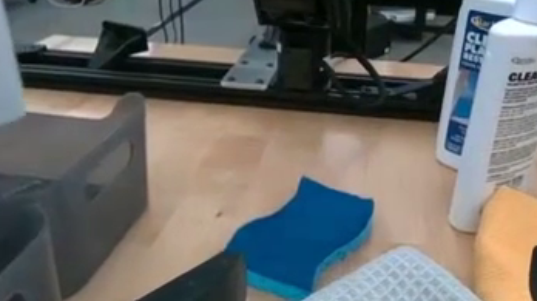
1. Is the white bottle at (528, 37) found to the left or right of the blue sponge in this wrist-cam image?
right
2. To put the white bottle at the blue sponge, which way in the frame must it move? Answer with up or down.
down
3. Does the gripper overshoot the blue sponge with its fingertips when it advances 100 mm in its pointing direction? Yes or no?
no
